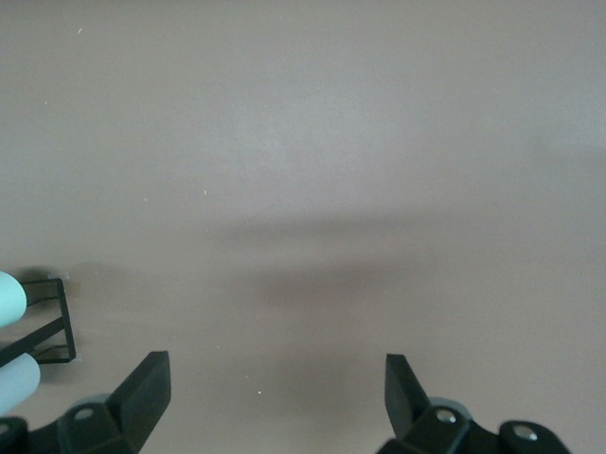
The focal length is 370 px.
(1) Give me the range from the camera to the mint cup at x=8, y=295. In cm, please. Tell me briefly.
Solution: Roughly 45.2 cm.
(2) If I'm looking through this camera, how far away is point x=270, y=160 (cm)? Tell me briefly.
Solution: Maybe 53.1 cm.
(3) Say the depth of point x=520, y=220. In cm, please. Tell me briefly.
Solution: 54.6 cm.
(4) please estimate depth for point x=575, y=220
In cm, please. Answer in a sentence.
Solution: That's 54.6 cm.
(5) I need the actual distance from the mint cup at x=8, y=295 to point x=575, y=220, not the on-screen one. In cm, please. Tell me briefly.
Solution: Best guess: 78.8 cm.
